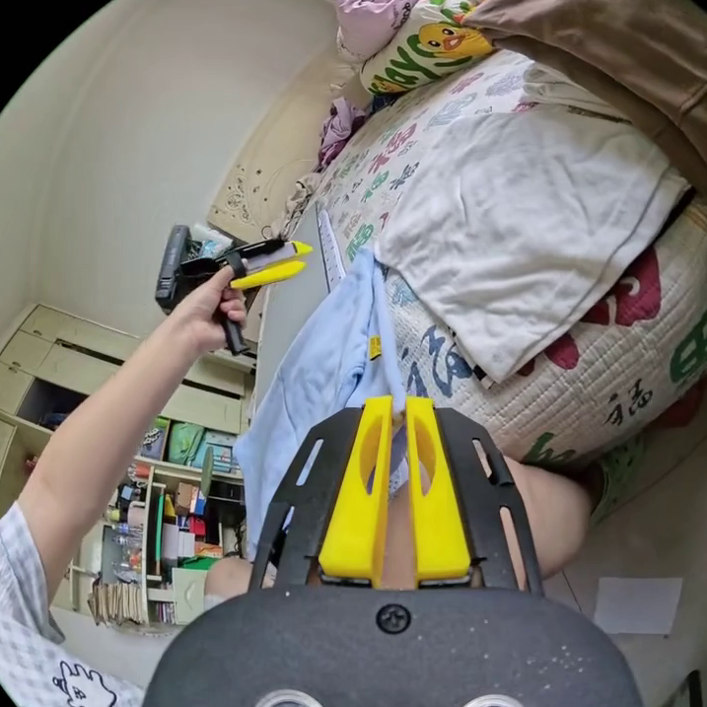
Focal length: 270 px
The spot at (575, 421) is how far from the spot at (173, 422)? [inches] Leave out the unit.
131.1
Estimate the camera's range to the spot at (546, 445). [inches] Leave out the unit.
10.0
As seen in the photo, which lies farther from the camera: the spot at (545, 438) or the spot at (478, 262)?
spot at (478, 262)
